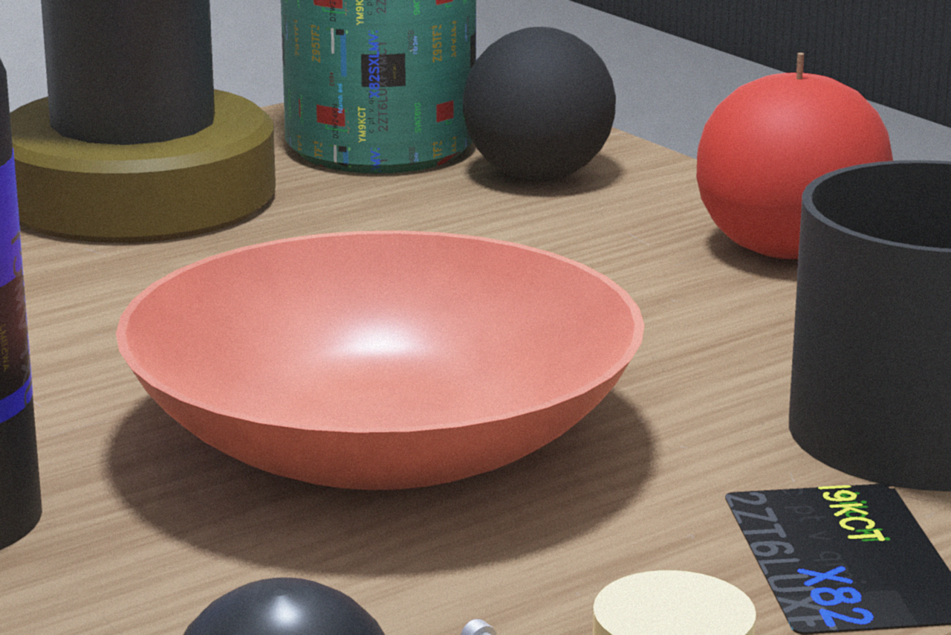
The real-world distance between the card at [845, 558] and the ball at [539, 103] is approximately 33.3 centimetres.
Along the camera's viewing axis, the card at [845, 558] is 64.5 centimetres out.
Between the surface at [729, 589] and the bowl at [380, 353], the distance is 22.0 centimetres.
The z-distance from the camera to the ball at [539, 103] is 92.5 centimetres.
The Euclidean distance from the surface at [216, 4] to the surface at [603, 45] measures 89.2 centimetres.
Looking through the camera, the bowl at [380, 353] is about 76.8 centimetres away.
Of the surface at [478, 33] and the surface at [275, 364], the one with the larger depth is the surface at [478, 33].
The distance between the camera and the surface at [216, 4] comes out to 479.3 centimetres.
